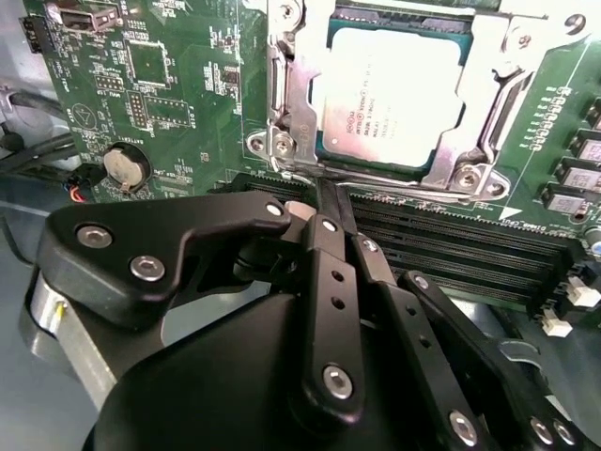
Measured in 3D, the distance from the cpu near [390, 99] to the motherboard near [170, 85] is 0.09m.
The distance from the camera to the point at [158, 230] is 0.08m.
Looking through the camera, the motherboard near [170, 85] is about 0.15m away.
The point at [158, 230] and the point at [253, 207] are 0.03m apart.
